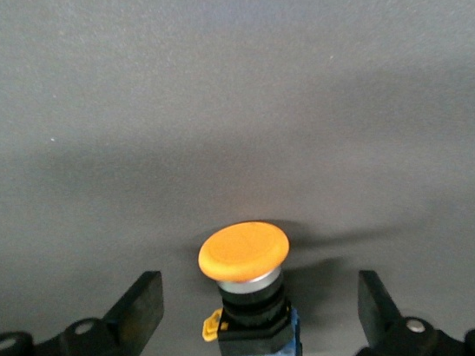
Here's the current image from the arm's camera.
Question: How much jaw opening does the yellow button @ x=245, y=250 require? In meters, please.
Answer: I'd say 0.040 meters.

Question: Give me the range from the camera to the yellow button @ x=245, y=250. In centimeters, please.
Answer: It's roughly 14.6 centimeters from the lens.

